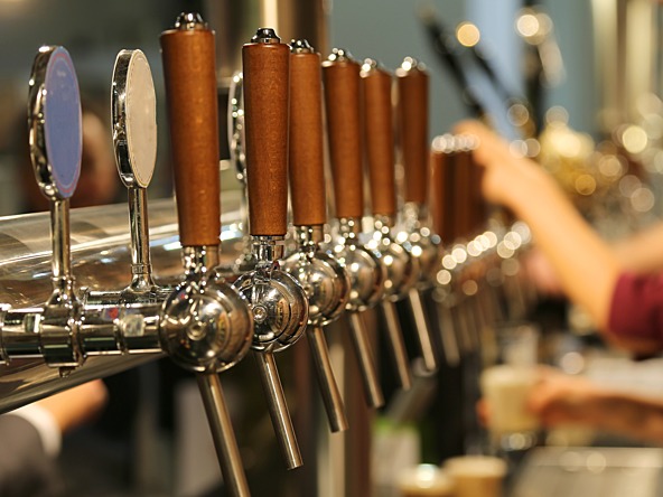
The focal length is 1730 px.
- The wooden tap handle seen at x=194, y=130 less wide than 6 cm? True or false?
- True
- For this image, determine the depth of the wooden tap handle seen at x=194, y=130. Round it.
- The range from the camera to the wooden tap handle seen at x=194, y=130 is 99 cm.
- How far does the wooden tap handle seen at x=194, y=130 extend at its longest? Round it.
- The real-world length of the wooden tap handle seen at x=194, y=130 comes to approximately 13 cm.
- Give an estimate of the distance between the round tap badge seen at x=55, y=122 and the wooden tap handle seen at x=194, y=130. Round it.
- In the real scene, the round tap badge seen at x=55, y=122 and the wooden tap handle seen at x=194, y=130 are separated by 9 cm, point to point.
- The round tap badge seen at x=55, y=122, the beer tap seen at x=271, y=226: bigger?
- Comparing the round tap badge seen at x=55, y=122 with the beer tap seen at x=271, y=226 by longest dimension, the larger is the beer tap.
